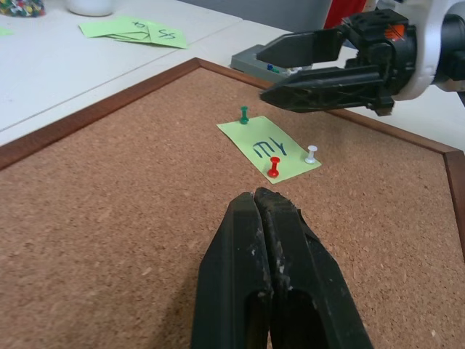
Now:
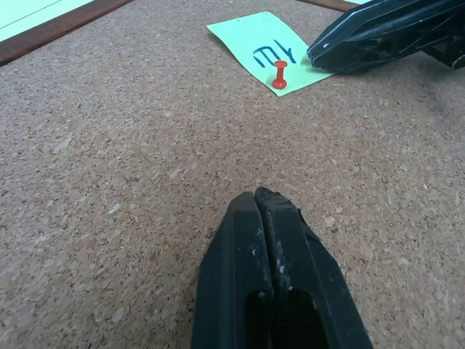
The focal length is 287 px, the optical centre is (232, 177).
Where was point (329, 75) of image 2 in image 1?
[312, 168]
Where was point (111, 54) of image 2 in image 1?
[140, 138]
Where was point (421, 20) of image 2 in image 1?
moved
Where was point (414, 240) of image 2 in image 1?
[371, 307]
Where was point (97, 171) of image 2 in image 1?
[133, 239]
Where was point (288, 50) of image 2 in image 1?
[280, 145]
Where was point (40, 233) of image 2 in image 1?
[90, 288]
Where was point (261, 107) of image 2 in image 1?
hidden
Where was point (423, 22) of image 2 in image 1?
moved
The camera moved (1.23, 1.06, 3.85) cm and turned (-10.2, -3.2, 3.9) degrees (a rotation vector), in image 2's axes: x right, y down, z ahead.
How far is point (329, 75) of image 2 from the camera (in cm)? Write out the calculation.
Same point in image 1: (312, 168)
Lens distortion: small
Without the rotation = (312, 168) rotated by (10.2, 3.2, -3.9) degrees = (329, 109)
Shift in y = 109 − 75 = 34 px
Pixels from centre = 109 − 177 = -68 px
Depth = (focal length × move down − pixels from centre × move ahead) / shift = (287 × 1.06 − (-68) × 3.85) / 34 = (304.22 − (-261.8)) / 34 = 566.02 / 34 = 16.6 cm
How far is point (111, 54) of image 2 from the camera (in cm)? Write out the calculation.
Same point in image 1: (140, 138)
Lens distortion: small
Without the rotation = (140, 138) rotated by (10.2, 3.2, -3.9) degrees = (150, 91)
Shift in x = 150 − 111 = 39 px
Pixels from centre = 150 − 232 = -82 px
Depth = (focal length × move right − pixels from centre × move ahead) / shift = (287 × 1.23 − (-82) × 3.85) / 39 = (353.01 − (-315.7)) / 39 = 668.71 / 39 = 17.1 cm
